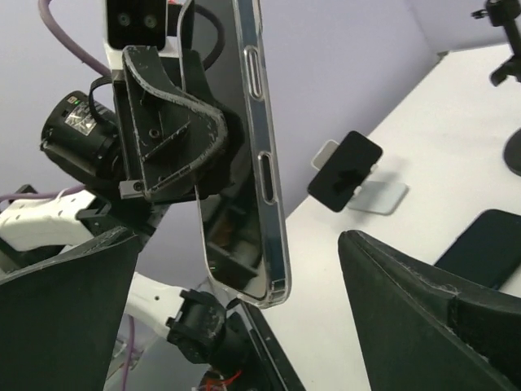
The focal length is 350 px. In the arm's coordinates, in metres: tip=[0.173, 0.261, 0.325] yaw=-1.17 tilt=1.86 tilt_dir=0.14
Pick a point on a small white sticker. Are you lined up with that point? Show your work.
Small white sticker: at (74, 112)
Where the gripper would land if lowered straight down: (241, 240)
Offset right in the picture ≈ -0.093 m
Offset up in the picture ≈ 0.155 m
Picture right, in the arm's axes = (cos(yaw), sin(yaw)) = (cos(-1.17), sin(-1.17)) = (0.390, -0.921)
Picture up, in the arm's axes = (-sin(yaw), cos(yaw)) = (0.921, 0.390)
Move = offset right * picture right + offset up * picture up = -0.093 * (0.390, -0.921) + 0.155 * (0.921, 0.390) = (0.106, 0.146) m
Target = tip + move = (0.173, 0.261) + (0.106, 0.146) = (0.279, 0.407) m
Length of the move = sqrt(0.106^2 + 0.146^2) = 0.180 m
Lined up (within 0.02 m)? 0.180 >= 0.02, so no
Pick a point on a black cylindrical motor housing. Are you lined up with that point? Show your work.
Black cylindrical motor housing: at (81, 145)
Where the gripper would land if lowered straight down: (241, 240)
Offset right in the picture ≈ -0.105 m
Offset up in the picture ≈ 0.145 m
Picture right, in the arm's axes = (cos(yaw), sin(yaw)) = (cos(-1.17), sin(-1.17)) = (0.390, -0.921)
Picture up, in the arm's axes = (-sin(yaw), cos(yaw)) = (0.921, 0.390)
Move = offset right * picture right + offset up * picture up = -0.105 * (0.390, -0.921) + 0.145 * (0.921, 0.390) = (0.093, 0.153) m
Target = tip + move = (0.173, 0.261) + (0.093, 0.153) = (0.266, 0.414) m
Length of the move = sqrt(0.093^2 + 0.153^2) = 0.179 m
Lined up (within 0.02 m)? 0.179 >= 0.02, so no
